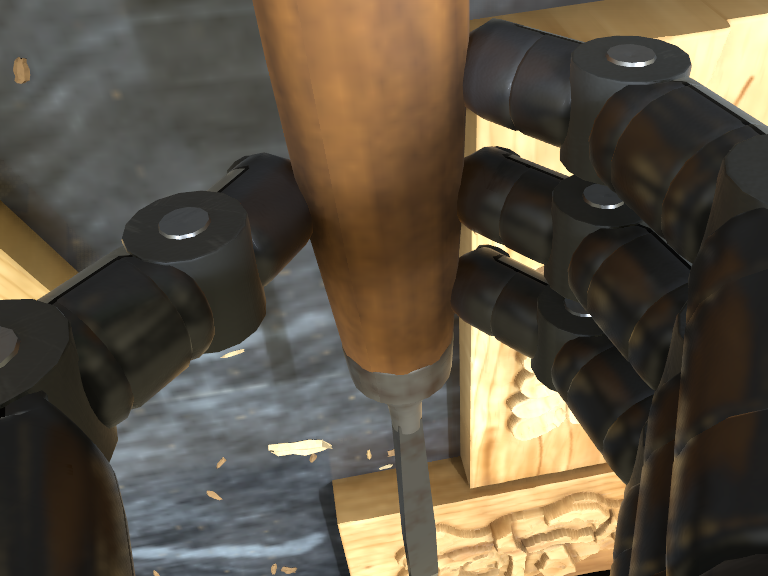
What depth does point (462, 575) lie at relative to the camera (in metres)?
0.421

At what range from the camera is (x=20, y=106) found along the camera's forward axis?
0.226m

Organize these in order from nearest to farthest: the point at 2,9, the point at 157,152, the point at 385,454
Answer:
the point at 2,9, the point at 157,152, the point at 385,454

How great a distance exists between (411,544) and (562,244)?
5.07 inches

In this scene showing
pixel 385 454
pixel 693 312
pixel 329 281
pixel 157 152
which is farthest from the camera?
pixel 385 454

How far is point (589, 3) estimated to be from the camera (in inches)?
9.16

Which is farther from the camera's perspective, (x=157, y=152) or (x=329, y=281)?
(x=157, y=152)

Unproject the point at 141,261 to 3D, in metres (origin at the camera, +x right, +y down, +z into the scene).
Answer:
(-0.036, -0.004, 0.105)

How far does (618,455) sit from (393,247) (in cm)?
5.0

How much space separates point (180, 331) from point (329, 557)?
38.6cm

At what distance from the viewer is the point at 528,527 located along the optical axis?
1.302 feet

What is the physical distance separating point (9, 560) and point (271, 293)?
23.0 cm

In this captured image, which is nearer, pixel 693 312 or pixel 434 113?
pixel 693 312

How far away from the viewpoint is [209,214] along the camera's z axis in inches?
4.45

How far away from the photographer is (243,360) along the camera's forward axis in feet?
1.049

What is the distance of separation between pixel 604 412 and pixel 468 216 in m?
0.041

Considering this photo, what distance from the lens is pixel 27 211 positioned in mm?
251

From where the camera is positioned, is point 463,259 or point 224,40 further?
point 224,40

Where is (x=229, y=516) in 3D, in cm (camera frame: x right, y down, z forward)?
(-8.7, 12.9, 40.3)

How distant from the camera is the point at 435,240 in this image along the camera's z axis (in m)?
0.127

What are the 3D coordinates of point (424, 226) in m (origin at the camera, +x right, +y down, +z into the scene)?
(0.007, -0.011, 0.123)

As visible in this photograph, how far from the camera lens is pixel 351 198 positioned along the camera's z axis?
117 millimetres
